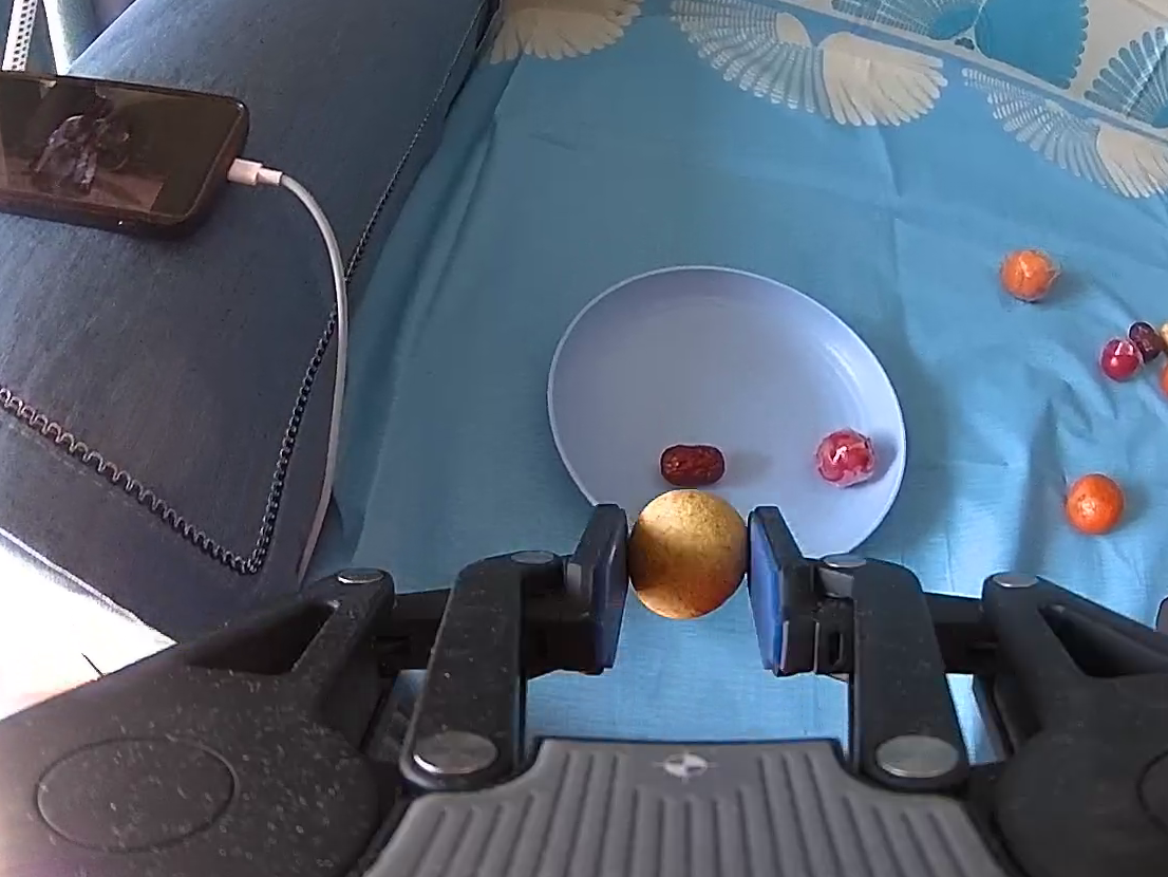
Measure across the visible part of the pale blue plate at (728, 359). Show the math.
True size ~ 19.5 cm
Edges: (552, 364), (905, 443)
Size in pixels = sqrt((905 - 552)**2 + (443 - 364)**2) = 362 px
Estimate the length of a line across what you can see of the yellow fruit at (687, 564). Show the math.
True size ~ 2.3 cm
Edges: (687, 489), (687, 618)
Size in pixels = 618 - 489 = 129 px
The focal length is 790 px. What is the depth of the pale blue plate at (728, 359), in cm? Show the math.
Distance from the camera = focal length * true size / size in pixels = 790 * 19.5 / 362 = 42.6 cm
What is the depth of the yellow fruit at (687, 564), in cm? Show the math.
Distance from the camera = focal length * true size / size in pixels = 790 * 2.3 / 129 = 14.1 cm
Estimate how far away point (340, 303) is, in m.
0.29
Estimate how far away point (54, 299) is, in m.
0.21
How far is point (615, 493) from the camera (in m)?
0.38
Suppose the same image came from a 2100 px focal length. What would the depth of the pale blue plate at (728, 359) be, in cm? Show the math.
Distance from the camera = focal length * true size / size in pixels = 2100 * 19.5 / 362 = 113.1 cm
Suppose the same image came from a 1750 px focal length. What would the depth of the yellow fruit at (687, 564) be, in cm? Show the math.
Distance from the camera = focal length * true size / size in pixels = 1750 * 2.3 / 129 = 31.2 cm
